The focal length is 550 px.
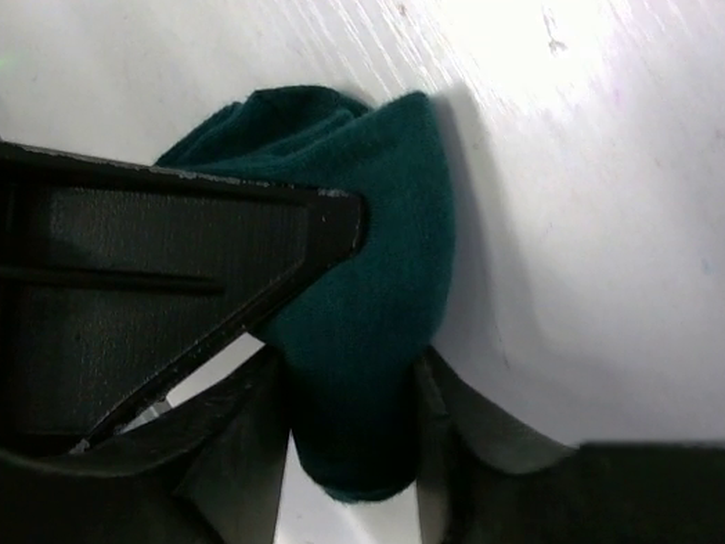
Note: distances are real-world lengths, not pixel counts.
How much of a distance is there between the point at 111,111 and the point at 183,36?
5.5 cm

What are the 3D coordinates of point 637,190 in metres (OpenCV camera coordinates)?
(0.054, -0.016, 0.106)

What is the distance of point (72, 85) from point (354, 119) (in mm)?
146

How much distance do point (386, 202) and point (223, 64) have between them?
0.074 metres

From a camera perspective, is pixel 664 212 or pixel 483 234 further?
pixel 483 234

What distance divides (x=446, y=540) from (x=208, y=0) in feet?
0.486

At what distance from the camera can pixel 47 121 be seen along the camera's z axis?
233 mm

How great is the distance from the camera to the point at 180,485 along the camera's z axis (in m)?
0.063

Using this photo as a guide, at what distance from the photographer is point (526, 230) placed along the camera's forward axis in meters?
0.123

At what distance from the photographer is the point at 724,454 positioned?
0.033 meters

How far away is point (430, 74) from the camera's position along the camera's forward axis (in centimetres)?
12.2

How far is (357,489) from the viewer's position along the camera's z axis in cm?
12.7

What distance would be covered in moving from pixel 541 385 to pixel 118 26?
173 mm

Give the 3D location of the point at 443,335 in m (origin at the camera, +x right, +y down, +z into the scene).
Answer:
(0.022, 0.018, 0.149)

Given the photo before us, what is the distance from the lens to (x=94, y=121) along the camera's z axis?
0.694 feet

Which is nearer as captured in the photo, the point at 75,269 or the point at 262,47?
the point at 75,269

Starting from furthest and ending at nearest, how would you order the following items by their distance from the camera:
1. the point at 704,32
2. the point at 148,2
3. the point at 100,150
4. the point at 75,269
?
the point at 100,150, the point at 148,2, the point at 75,269, the point at 704,32

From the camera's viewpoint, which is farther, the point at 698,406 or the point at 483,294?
the point at 483,294

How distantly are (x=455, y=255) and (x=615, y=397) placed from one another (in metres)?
0.050

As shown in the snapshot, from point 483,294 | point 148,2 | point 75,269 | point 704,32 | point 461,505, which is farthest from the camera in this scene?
point 148,2

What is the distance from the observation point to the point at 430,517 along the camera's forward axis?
9.2cm

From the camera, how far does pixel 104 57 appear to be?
19.1cm

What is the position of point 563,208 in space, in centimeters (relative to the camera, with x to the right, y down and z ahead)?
(4.3, -1.4, 11.6)
